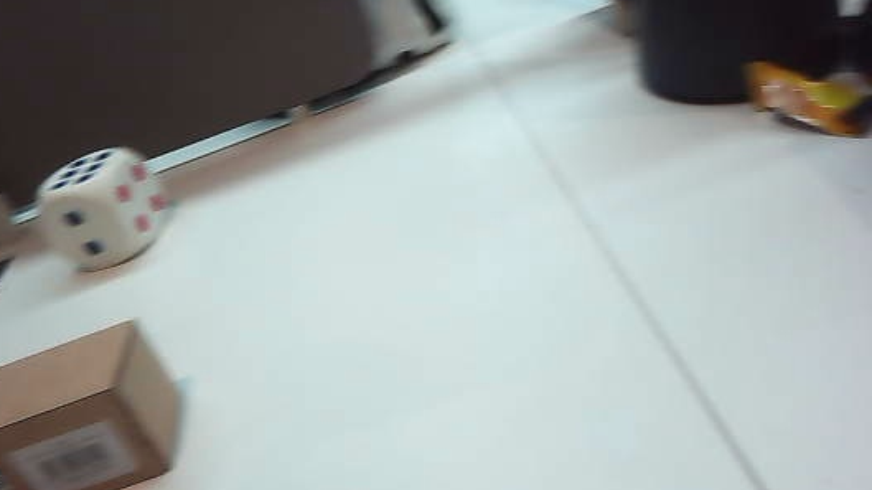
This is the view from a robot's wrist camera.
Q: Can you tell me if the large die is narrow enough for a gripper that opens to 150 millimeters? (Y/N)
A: Y
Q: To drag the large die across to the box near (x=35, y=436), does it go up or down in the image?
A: down
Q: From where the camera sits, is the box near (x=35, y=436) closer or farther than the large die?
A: closer
